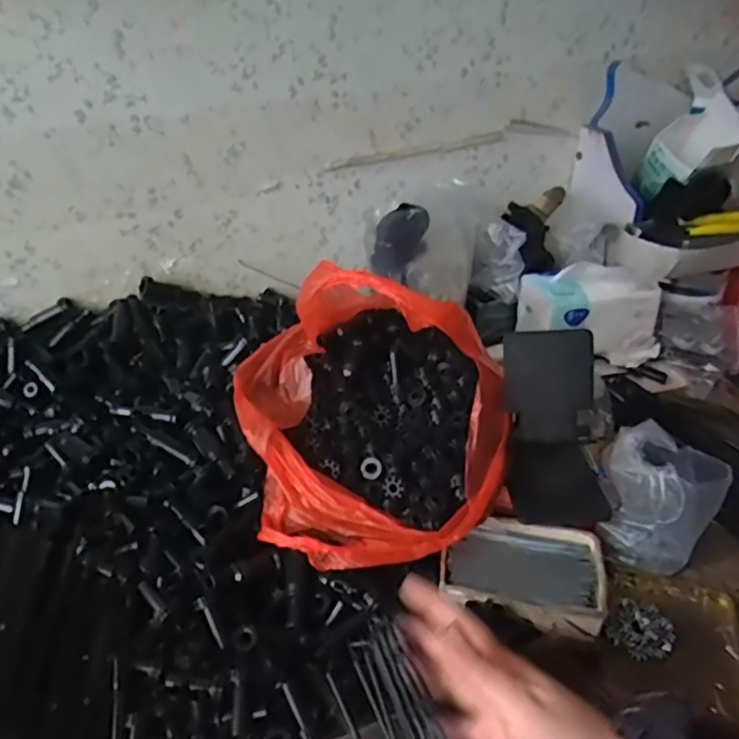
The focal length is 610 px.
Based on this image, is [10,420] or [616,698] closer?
[616,698]

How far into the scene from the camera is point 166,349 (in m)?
0.669

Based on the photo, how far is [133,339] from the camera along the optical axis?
2.169 feet

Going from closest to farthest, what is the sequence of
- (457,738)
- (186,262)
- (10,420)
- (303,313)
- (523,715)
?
(523,715), (457,738), (303,313), (10,420), (186,262)

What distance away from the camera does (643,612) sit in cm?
48.2

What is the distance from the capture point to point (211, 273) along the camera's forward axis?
2.460 feet

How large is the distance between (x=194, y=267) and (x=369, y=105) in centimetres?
28.3

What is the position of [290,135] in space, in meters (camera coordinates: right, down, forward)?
(-0.092, -0.271, 0.709)

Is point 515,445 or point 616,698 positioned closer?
point 616,698

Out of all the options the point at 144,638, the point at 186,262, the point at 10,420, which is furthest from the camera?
the point at 186,262

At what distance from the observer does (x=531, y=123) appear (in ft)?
2.702

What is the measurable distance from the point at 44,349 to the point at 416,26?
55.2 centimetres

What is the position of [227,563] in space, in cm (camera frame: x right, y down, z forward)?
(-10.7, 14.6, 46.0)

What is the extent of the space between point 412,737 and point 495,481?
21.2cm

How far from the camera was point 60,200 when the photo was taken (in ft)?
2.118

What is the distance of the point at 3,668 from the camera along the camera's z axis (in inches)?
15.34

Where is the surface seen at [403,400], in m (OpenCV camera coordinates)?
(0.032, 0.029, 0.569)

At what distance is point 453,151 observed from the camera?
792mm

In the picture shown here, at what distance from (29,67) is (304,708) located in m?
0.605

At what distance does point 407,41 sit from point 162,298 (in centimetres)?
40.9

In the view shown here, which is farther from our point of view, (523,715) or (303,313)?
(303,313)

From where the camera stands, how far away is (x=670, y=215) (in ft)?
2.960

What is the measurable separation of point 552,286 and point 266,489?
410mm
